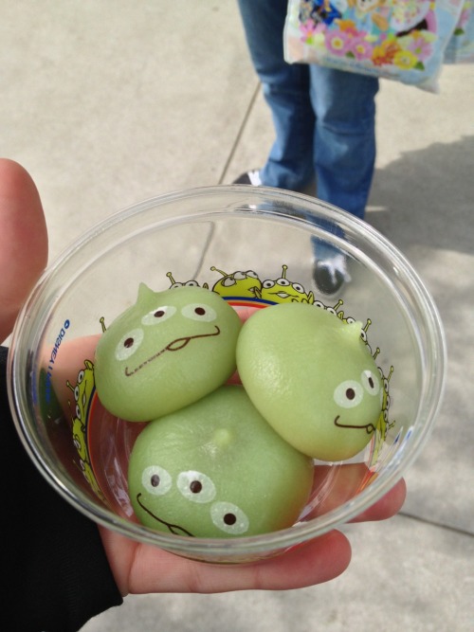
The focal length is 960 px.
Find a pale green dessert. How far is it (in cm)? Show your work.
Pixel: (217, 471)
Opposite edges: (130, 465), (312, 477)
Apparent size = √((312 − 130)² + (477 − 465)²) = 182 px
Physical size ≈ 4.2 cm
Depth = focal length × physical size / apparent size = 960 × 4.2 / 182 = 22.2 cm
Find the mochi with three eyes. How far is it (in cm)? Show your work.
Pixel: (165, 352)
Opposite edges: (100, 399), (229, 306)
Apparent size = √((229 − 100)² + (399 − 306)²) = 159 px
Physical size ≈ 3.8 cm
Depth = focal length × physical size / apparent size = 960 × 3.8 / 159 = 22.9 cm
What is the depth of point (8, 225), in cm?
24.8
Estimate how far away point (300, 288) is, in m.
0.26
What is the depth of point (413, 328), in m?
0.24
